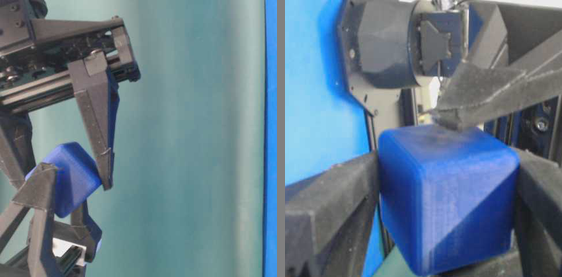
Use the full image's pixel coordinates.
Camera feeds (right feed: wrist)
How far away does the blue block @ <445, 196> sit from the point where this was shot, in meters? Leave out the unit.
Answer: 0.125
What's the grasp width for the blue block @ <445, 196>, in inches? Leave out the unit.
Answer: 1.8
